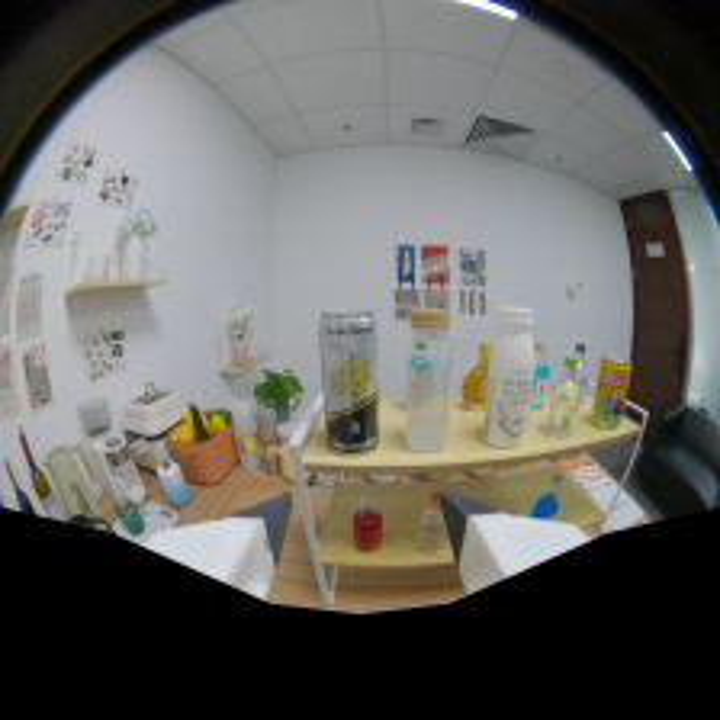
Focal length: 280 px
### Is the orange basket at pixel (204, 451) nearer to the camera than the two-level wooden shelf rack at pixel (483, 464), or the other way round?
two-level wooden shelf rack

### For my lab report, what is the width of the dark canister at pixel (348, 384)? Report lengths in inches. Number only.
2.0

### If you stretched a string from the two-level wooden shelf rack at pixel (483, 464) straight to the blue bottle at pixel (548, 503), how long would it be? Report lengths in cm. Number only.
17.0

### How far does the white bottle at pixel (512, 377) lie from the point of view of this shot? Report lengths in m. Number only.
0.249

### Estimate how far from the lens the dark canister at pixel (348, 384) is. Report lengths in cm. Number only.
25.8

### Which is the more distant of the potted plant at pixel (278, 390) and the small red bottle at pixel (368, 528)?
potted plant

